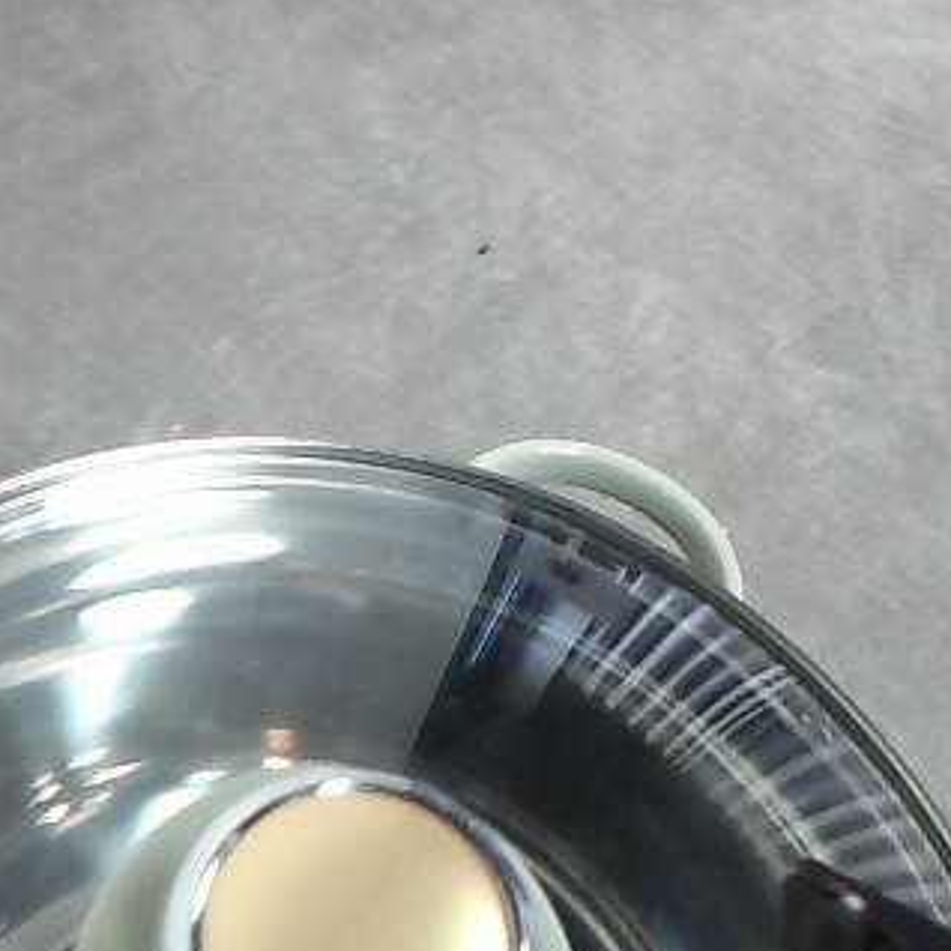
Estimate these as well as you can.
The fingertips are 8.7in off the tabletop.
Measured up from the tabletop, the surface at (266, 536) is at 4.8in.
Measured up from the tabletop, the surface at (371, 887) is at 7.4in.
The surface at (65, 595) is 4.8in above the tabletop.
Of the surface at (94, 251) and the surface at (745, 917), the surface at (745, 917) is higher.
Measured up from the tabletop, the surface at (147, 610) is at 4.5in.
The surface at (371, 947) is 7.4in above the tabletop.
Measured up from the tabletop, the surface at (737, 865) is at 4.2in.
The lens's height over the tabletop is 13.7in.
